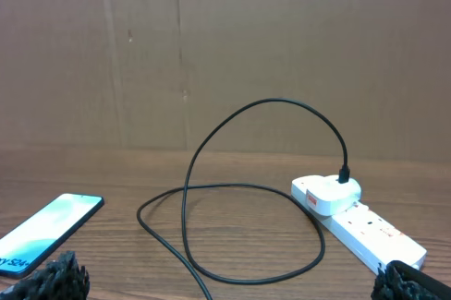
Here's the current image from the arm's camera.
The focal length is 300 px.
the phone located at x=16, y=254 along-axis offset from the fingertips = 20.1 cm.
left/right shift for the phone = Left 26.3 cm.
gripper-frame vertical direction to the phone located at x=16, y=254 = Down.
